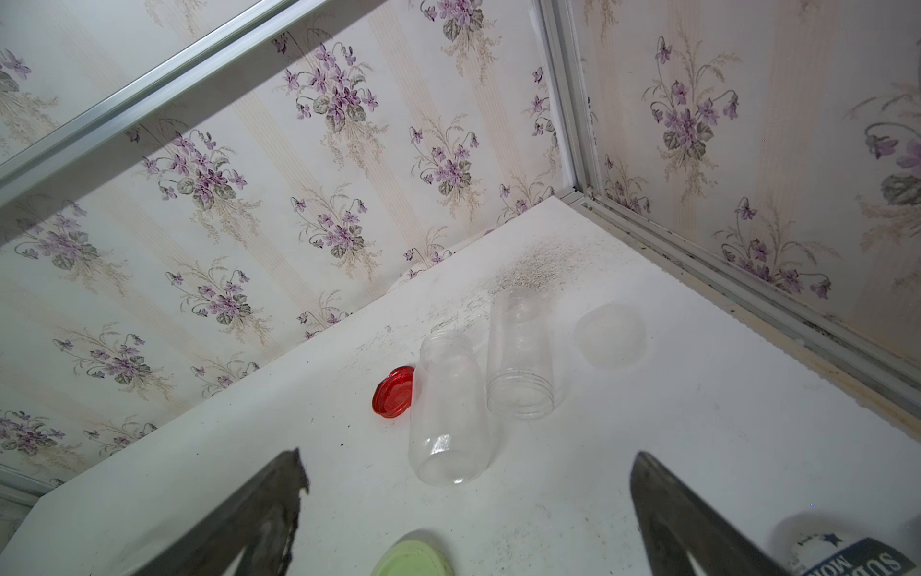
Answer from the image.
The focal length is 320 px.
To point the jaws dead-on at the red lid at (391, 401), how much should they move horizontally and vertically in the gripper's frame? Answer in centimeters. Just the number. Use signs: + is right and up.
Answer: [-9.3, -21.1]
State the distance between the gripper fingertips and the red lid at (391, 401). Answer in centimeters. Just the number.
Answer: 33.1
